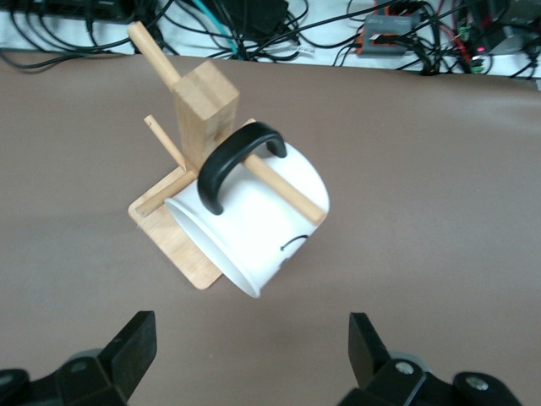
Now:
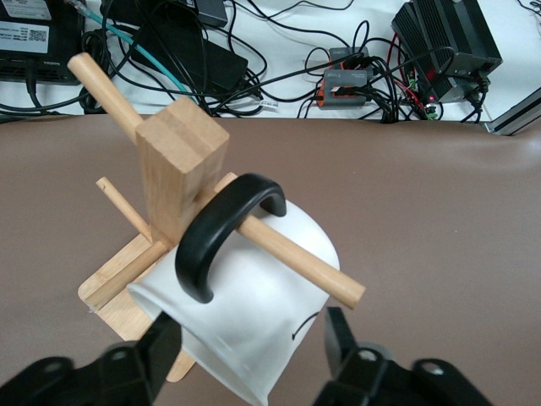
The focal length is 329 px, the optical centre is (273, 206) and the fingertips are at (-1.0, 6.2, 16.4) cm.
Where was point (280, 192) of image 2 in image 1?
[279, 138]
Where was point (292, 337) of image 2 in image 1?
[280, 248]
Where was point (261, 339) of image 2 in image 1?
[256, 245]
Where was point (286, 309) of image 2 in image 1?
[278, 228]
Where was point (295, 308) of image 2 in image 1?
[286, 228]
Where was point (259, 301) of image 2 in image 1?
[258, 219]
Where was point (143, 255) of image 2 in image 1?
[178, 180]
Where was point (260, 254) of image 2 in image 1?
[261, 184]
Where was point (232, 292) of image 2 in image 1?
[237, 210]
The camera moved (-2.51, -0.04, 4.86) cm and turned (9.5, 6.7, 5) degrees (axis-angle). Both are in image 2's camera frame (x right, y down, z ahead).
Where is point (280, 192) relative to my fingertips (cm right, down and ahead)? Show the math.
Same point in image 1: (279, 138)
Lens distortion: small
Without the rotation = (279, 138) rotated by (-9.5, -6.7, -5) degrees = (237, 195)
Shift in x = 237 - 280 = -43 px
Pixels from centre = 237 - 273 = -36 px
Depth = (focal length * move right - pixels from centre * move ahead) / shift = (329 * (-2.51) - (-36) * 4.86) / (-43) = (-825.79 - (-174.96)) / (-43) = -650.83 / (-43) = 15.1 cm
Right of the camera = (x - centre x) * depth / focal length = (280 - 273) * 15.1 / 329 = 0.3 cm
Down from the camera = (y - centre y) * depth / focal length = (192 - 206) * 15.1 / 329 = -0.6 cm
From the fingertips = (right, down, depth) - fingertips = (0.3, -0.6, 15.1) - (-1.0, 6.2, 16.4) = (1.3, -6.8, -1.3) cm
Between the fingers? no
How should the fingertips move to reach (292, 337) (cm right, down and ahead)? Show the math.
Same point in image 1: (280, 248)
Lens distortion: small
Without the rotation = (280, 248) rotated by (-9.5, -6.7, -5) degrees = (247, 306)
Shift in x = 247 - 292 = -45 px
Pixels from centre = 247 - 273 = -26 px
Depth = (focal length * move right - pixels from centre * move ahead) / shift = (329 * (-2.51) - (-26) * 4.86) / (-45) = (-825.79 - (-126.36)) / (-45) = -699.43 / (-45) = 15.5 cm
Right of the camera = (x - centre x) * depth / focal length = (292 - 273) * 15.5 / 329 = 0.9 cm
Down from the camera = (y - centre y) * depth / focal length = (337 - 206) * 15.5 / 329 = 6.2 cm
From the fingertips = (right, down, depth) - fingertips = (0.9, 6.2, 15.5) - (-1.0, 6.2, 16.4) = (1.9, 0.0, -0.9) cm
Between the fingers? yes
